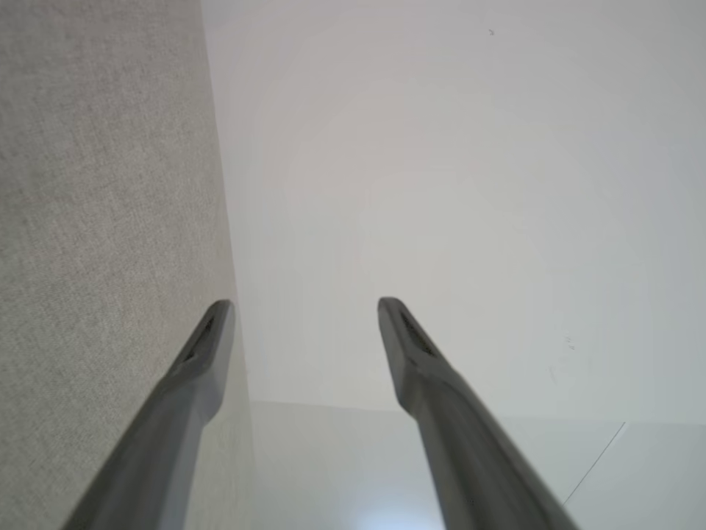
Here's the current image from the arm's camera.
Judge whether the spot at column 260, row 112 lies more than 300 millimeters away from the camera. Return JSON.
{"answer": true}

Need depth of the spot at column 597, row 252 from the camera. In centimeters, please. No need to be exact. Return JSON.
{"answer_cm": 61}

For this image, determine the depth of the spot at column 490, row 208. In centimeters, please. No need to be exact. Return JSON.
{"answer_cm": 61}

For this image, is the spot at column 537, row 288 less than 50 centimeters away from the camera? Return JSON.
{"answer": false}

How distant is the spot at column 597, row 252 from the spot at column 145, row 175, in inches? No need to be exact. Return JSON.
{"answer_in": 26}

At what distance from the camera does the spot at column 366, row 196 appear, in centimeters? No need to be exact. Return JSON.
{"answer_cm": 60}

